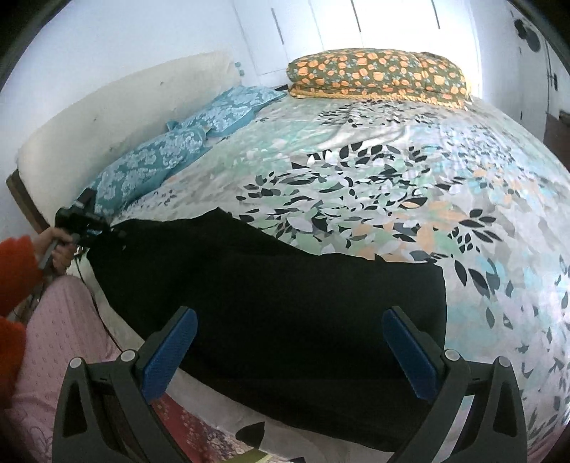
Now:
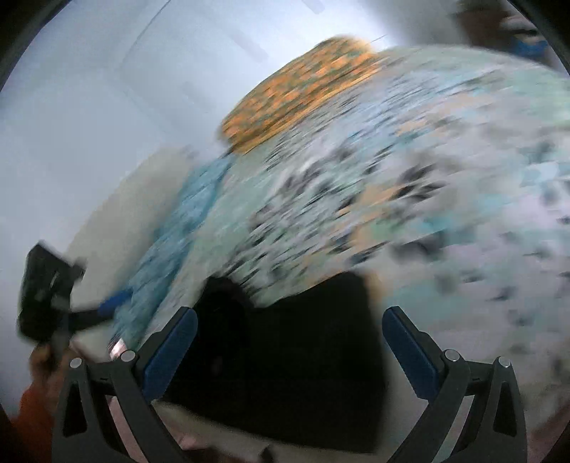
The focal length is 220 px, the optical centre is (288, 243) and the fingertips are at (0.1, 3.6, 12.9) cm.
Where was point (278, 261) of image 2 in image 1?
[323, 213]
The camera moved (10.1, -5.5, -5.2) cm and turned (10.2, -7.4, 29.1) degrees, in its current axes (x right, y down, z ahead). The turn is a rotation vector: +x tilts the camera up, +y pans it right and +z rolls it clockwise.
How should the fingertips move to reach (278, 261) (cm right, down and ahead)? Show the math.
Same point in image 1: (323, 213)
Lens distortion: small
Corrected for the turn = (323, 213) rotated by (-10.2, 7.4, -29.1) degrees = (341, 230)
Parallax in x = 341 - 278 = 63 px
Pixels from centre = 341 - 288 = 53 px
Depth = (focal length × move right - pixels from centre × move ahead) / parallax = (220 × 10.1 - 53 × (-5.2)) / 63 = (2222 - (-275.6)) / 63 = 2497.6 / 63 = 39.6 cm
Right of the camera = (x - centre x) × depth / focal length = (278 - 288) × 39.6 / 220 = -1.8 cm
Down from the camera = (y - centre y) × depth / focal length = (261 - 243) × 39.6 / 220 = 3.2 cm
Offset = (right, down, depth) - fingertips = (-1.8, 3.2, 39.6) - (0.1, 3.6, 12.9) = (-1.9, -0.4, 26.7) cm
If I closed now, would that point be between the fingertips? no
